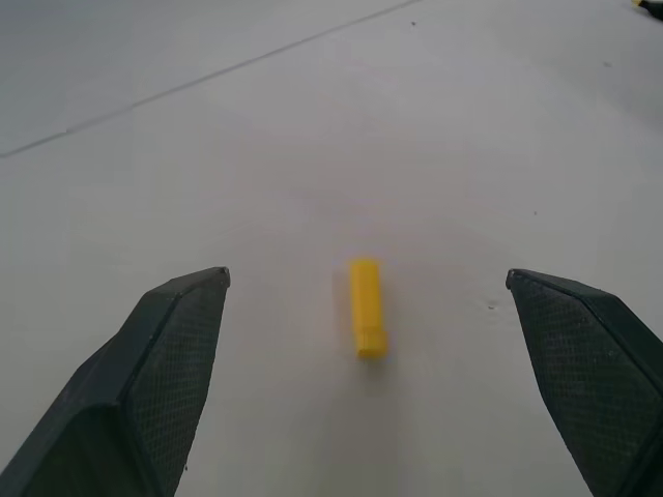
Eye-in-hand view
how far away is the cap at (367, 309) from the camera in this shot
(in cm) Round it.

13 centimeters

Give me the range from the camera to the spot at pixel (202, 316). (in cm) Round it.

8 centimeters

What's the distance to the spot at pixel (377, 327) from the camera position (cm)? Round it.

13 centimeters

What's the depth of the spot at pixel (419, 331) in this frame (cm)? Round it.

14 centimeters

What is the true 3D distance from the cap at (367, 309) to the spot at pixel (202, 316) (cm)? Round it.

6 centimeters

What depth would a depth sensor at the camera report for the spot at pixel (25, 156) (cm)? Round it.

18 centimeters

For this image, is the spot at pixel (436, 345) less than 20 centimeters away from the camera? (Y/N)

Y

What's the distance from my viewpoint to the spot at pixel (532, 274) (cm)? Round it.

9 centimeters

